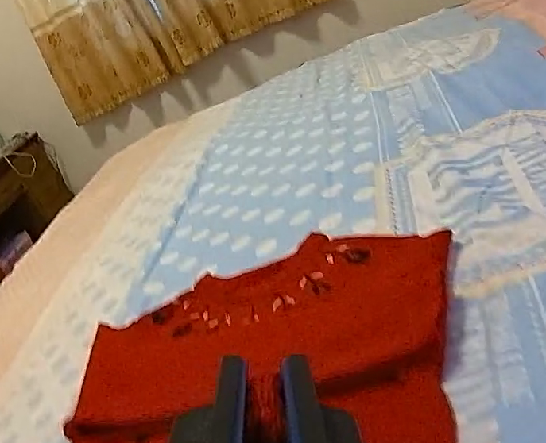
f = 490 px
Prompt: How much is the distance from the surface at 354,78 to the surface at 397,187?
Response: I get 0.57 metres.

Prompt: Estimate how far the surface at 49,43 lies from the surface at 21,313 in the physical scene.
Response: It's about 1.91 metres.

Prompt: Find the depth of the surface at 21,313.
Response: 0.83 metres.

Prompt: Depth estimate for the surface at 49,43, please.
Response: The camera is 2.23 metres from the surface at 49,43.

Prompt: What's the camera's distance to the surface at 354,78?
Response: 1.07 metres from the camera.

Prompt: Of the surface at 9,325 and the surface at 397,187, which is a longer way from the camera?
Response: The surface at 9,325 sits farther back.

